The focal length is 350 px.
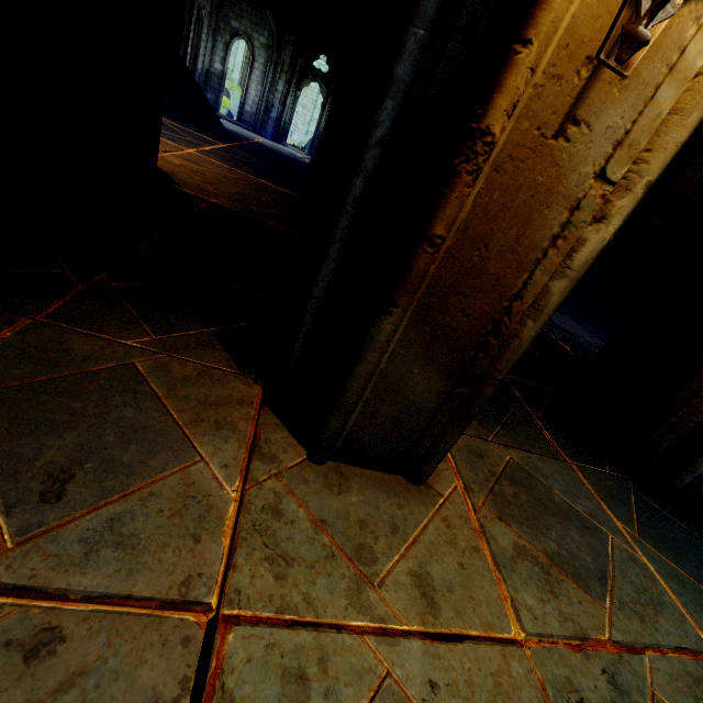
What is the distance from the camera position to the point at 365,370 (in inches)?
52.7

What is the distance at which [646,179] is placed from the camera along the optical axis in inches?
41.3

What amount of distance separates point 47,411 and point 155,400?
1.15 ft

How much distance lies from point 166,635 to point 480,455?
1.76 metres

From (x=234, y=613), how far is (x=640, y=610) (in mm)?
1829

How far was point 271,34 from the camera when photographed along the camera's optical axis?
13.7 metres

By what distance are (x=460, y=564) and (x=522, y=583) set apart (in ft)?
0.93

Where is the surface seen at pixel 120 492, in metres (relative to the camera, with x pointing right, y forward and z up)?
(-0.76, 1.15, -0.46)

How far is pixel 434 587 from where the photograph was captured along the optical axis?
4.36ft

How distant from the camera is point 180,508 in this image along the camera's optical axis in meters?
1.19

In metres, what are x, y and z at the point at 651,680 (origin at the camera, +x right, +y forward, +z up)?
(1.17, 1.37, -1.28)

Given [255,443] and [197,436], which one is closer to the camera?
[197,436]

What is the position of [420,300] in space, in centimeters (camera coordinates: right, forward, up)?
(24, 124, 18)

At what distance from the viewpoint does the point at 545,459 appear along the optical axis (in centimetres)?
239

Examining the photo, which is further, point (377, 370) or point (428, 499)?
point (428, 499)

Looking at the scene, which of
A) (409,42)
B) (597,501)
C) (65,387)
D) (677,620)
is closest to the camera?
(409,42)

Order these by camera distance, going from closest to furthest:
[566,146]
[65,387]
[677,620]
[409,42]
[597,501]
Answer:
[566,146], [409,42], [65,387], [677,620], [597,501]

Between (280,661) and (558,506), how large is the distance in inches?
68.5

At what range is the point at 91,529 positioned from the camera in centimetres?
104

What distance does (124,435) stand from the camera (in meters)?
1.33

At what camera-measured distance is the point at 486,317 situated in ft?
4.27

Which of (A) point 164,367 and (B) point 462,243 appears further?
(A) point 164,367

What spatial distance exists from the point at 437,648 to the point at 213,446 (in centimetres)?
106
